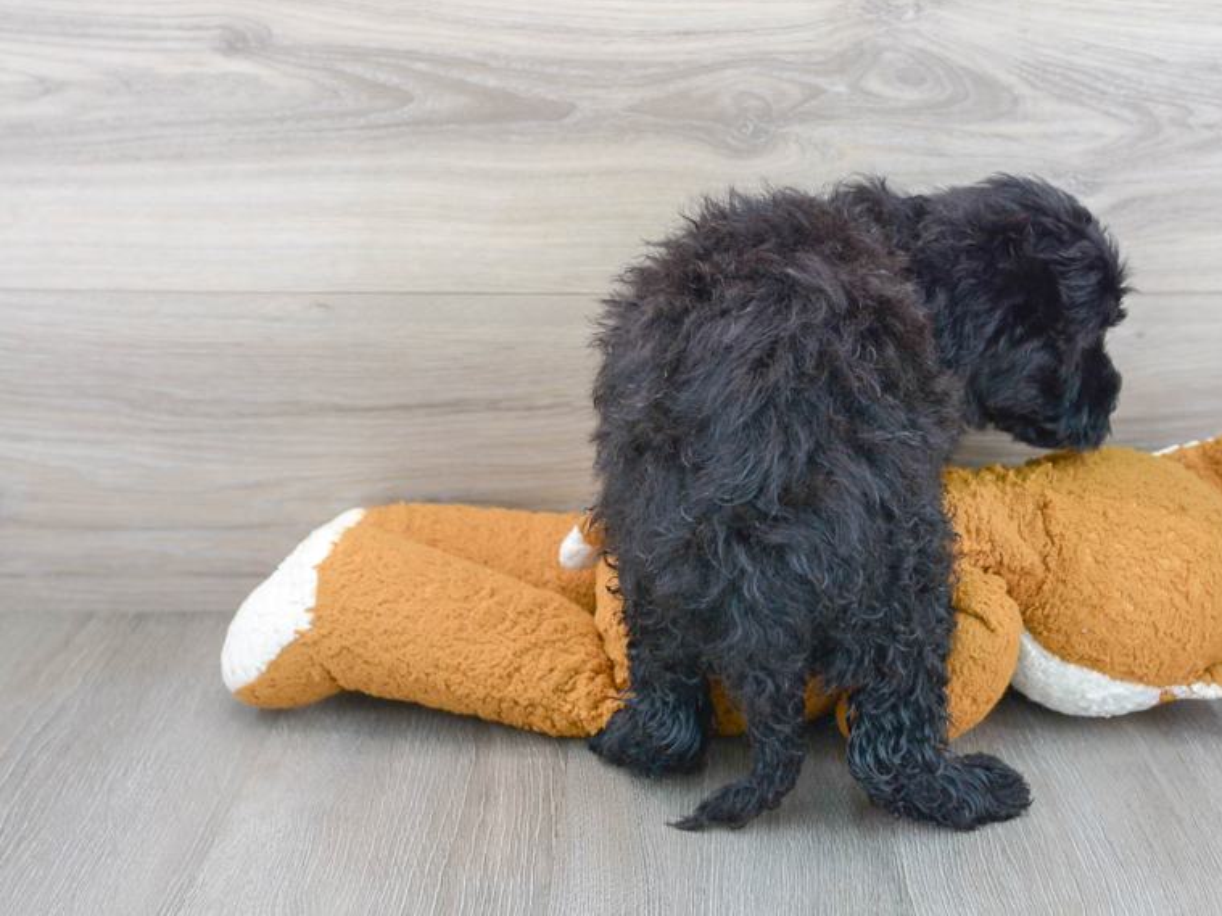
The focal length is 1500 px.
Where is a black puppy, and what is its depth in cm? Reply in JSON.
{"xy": [828, 462], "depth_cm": 66.6}
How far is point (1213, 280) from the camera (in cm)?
91.0
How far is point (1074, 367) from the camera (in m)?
0.755
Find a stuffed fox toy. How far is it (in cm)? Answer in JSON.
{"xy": [551, 598], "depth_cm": 82.2}
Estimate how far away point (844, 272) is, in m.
0.683
